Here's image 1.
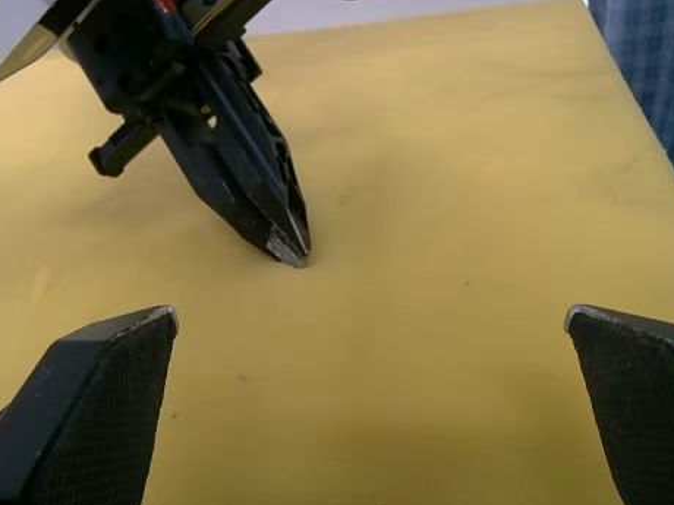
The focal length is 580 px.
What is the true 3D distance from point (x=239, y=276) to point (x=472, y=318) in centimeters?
approx. 7.8 centimetres

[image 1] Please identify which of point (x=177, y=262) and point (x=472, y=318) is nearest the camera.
point (x=472, y=318)

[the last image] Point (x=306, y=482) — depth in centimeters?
approx. 12.7 centimetres

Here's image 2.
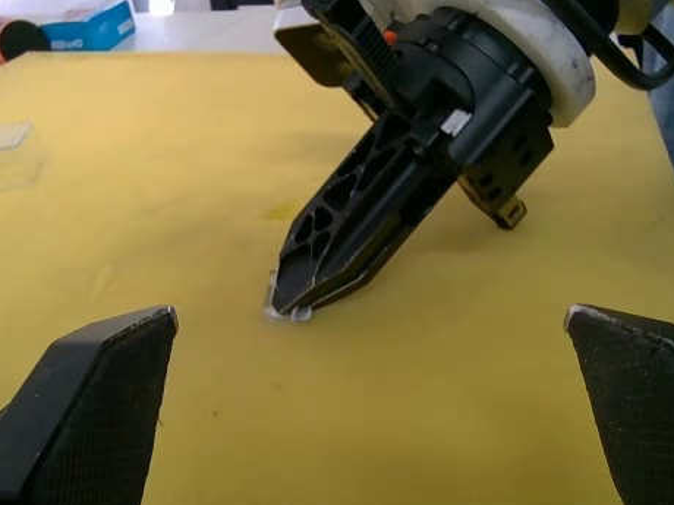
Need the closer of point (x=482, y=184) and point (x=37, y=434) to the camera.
point (x=37, y=434)

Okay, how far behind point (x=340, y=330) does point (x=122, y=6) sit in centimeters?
approx. 48.2 centimetres

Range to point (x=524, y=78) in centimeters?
approx. 17.7 centimetres

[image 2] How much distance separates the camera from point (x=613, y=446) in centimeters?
approx. 8.8 centimetres

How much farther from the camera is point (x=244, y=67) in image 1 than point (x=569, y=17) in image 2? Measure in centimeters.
4.0 centimetres

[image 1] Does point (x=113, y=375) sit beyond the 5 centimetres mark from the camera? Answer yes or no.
yes

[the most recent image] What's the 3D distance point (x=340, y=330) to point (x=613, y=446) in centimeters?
approx. 11.4 centimetres

